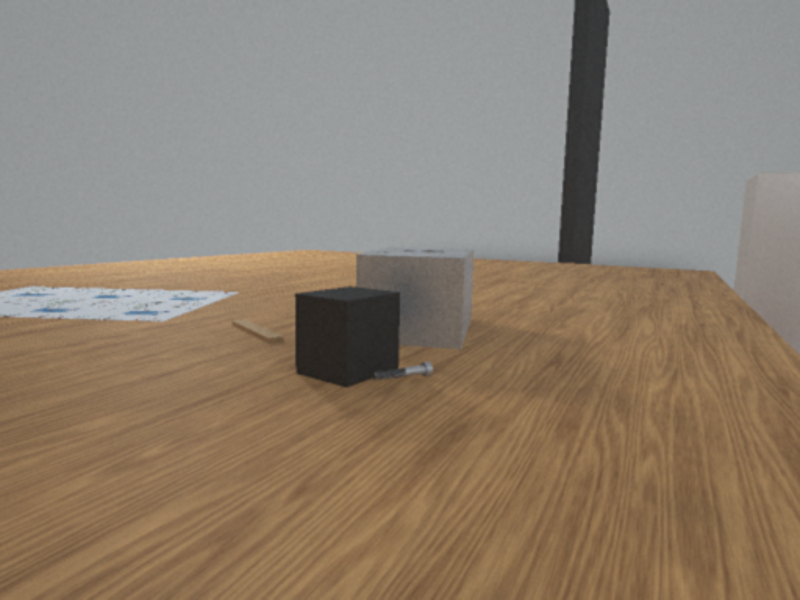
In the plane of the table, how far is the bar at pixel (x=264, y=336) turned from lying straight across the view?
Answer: 53 deg.
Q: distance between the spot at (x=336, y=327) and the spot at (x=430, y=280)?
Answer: 12.3 centimetres.
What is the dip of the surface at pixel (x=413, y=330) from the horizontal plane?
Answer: 90 deg.
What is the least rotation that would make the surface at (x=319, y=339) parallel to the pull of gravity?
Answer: 0 deg.
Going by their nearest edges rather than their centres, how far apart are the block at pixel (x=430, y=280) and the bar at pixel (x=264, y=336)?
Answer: 6.0 centimetres.
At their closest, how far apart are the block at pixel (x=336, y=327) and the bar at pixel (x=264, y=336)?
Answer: 7.7 centimetres.
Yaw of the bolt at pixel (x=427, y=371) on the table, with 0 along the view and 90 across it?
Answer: 62 deg.
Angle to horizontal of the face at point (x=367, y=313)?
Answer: 90 deg.
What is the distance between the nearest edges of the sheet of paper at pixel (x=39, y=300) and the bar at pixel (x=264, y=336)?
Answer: 7.3 centimetres.
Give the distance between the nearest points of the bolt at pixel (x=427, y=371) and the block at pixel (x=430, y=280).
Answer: 7.5 centimetres.
